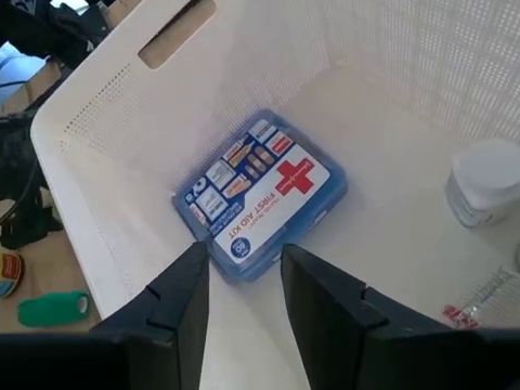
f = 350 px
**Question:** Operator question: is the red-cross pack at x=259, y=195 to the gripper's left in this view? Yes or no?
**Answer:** No

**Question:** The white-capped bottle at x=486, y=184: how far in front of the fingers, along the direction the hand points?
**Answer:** 141 millimetres

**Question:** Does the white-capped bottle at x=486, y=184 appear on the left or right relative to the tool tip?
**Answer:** Right

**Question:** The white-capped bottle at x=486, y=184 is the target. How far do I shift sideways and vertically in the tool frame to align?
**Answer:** 182 millimetres right and 23 millimetres down

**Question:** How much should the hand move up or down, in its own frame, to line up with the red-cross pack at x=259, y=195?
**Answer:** 69 millimetres down

